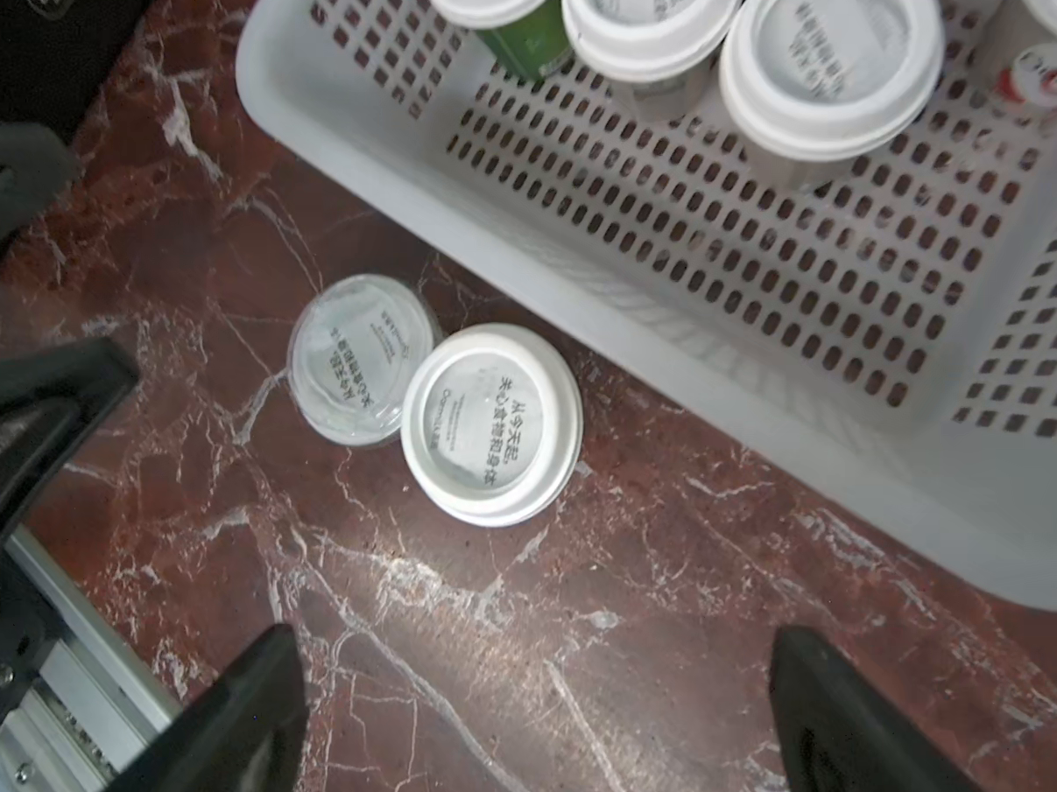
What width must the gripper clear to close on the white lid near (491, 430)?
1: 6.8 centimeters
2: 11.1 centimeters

1

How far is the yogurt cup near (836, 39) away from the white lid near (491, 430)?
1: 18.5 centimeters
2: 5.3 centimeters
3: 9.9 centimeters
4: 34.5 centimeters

1

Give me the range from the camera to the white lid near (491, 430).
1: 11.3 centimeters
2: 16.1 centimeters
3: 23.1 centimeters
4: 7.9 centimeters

3

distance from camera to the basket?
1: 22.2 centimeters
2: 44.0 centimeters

1

